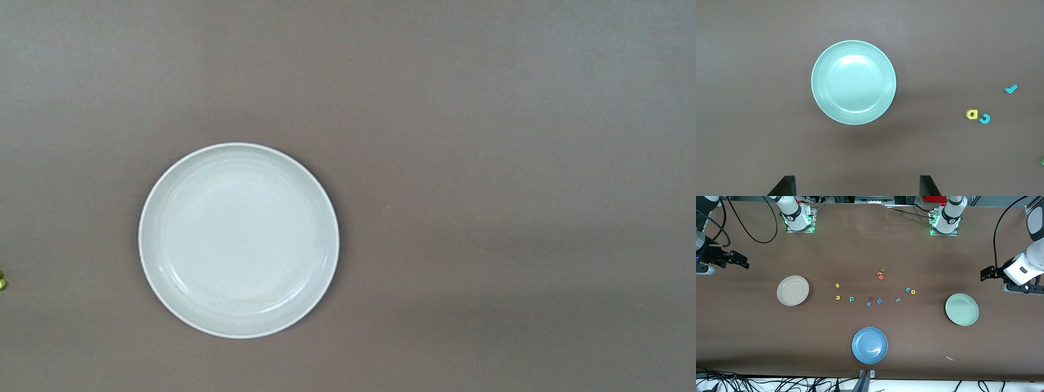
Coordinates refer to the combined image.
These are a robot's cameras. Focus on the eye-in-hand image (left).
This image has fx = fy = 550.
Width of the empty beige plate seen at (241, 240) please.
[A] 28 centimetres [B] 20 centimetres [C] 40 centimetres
B
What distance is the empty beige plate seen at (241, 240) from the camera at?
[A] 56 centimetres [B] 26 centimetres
A
